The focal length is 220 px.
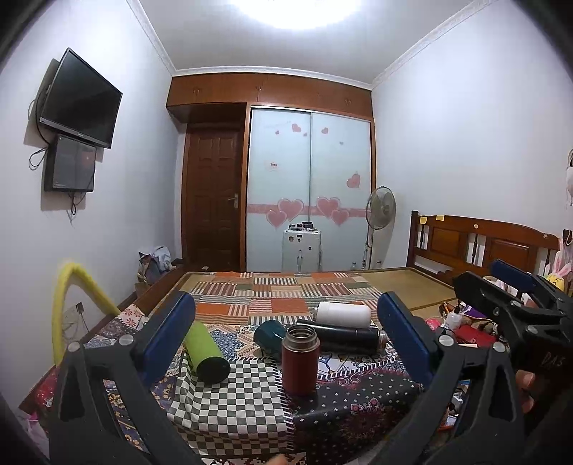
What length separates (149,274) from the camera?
172.7 centimetres

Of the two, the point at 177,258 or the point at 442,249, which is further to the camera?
the point at 177,258

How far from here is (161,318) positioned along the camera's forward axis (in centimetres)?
8.0

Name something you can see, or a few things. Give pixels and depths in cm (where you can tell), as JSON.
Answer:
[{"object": "yellow foam tube", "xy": [58, 304]}, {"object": "red cup", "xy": [300, 358], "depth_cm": 28.7}, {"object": "wooden headboard", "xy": [484, 243]}, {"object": "teal cup", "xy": [271, 334], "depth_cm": 41.2}, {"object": "low table", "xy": [233, 411], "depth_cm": 24.9}, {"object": "white cup", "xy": [343, 314], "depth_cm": 48.3}]

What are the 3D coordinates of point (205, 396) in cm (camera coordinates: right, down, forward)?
(-13.9, 28.4, 27.6)

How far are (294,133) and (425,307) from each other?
7.030 ft

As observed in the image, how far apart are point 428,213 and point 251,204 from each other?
1768 millimetres

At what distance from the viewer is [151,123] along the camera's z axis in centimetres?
177.7

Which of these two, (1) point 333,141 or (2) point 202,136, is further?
(2) point 202,136

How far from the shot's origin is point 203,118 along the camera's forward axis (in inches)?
100.26

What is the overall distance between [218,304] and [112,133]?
1366 mm

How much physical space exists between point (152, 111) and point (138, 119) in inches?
12.47

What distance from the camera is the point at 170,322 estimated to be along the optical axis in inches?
3.14

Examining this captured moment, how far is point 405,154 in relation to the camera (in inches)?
73.10

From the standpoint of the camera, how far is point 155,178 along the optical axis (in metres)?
2.091

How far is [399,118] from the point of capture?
1853mm

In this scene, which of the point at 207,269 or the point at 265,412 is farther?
the point at 207,269

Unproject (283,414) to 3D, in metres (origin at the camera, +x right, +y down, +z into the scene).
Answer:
(-0.006, 0.286, 0.253)
